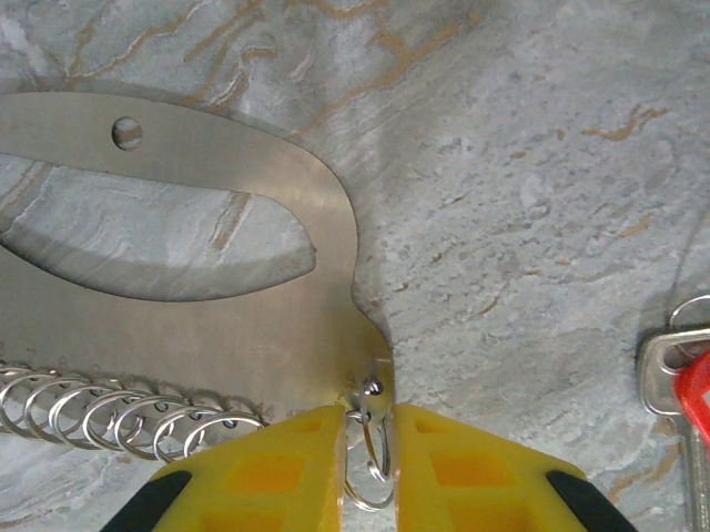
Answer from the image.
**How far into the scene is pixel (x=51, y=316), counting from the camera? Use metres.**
about 0.12 m

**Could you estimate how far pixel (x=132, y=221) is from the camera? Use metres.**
about 0.11 m

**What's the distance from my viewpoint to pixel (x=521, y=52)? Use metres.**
about 0.09 m

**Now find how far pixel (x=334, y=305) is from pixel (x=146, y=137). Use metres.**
about 0.06 m

